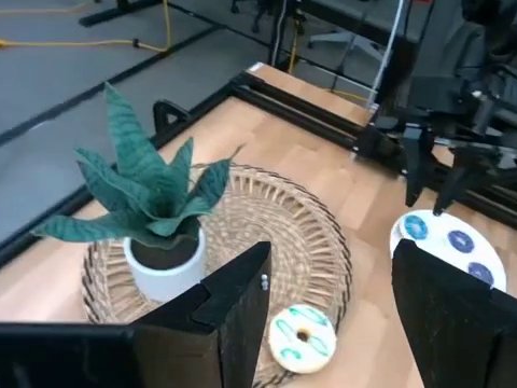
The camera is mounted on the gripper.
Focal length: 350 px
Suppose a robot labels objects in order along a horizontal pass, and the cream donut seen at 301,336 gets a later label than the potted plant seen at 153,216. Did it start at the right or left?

left

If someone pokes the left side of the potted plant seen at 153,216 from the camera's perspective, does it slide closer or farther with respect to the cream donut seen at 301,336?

closer

